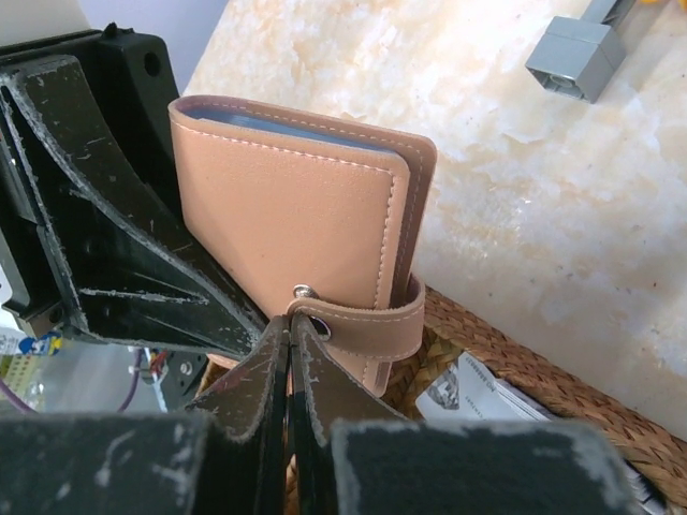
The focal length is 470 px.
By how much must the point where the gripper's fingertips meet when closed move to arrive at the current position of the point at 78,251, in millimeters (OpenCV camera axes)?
(-75, -24, 5)

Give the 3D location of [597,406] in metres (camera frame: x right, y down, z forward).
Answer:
(0.109, 0.064, 0.208)

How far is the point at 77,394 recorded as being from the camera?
2.288 feet

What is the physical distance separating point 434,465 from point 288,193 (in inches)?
3.84

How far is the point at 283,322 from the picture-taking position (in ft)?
0.44

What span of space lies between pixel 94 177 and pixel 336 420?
0.11 m

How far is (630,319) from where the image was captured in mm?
241

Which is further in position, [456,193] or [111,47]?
[456,193]

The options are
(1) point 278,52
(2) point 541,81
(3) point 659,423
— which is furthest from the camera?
(1) point 278,52

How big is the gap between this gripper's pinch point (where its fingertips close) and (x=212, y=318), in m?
0.03

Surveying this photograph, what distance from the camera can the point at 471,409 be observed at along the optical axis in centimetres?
28.1

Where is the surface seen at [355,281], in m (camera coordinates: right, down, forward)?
(0.003, 0.007, 0.131)

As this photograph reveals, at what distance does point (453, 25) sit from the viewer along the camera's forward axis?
13.49 inches

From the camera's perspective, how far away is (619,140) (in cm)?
25.8

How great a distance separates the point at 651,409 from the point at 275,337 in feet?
0.67

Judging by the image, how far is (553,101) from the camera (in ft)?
0.93

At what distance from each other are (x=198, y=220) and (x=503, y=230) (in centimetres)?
20.6

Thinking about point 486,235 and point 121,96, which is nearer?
point 121,96

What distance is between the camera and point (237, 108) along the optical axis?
0.422 feet

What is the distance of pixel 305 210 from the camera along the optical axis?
12.3 cm

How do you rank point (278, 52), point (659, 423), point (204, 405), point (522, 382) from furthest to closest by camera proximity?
point (278, 52), point (659, 423), point (522, 382), point (204, 405)

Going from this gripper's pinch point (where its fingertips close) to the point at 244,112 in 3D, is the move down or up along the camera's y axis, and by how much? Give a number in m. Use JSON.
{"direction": "up", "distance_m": 0.062}

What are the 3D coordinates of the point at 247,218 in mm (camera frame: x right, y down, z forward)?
(-28, -11, 133)

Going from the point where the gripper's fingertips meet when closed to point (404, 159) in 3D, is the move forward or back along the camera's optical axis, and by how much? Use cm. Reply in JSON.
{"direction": "back", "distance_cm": 3.3}

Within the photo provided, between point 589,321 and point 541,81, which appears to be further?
point 541,81

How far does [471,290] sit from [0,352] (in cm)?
77.3

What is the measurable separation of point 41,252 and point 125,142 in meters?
0.05
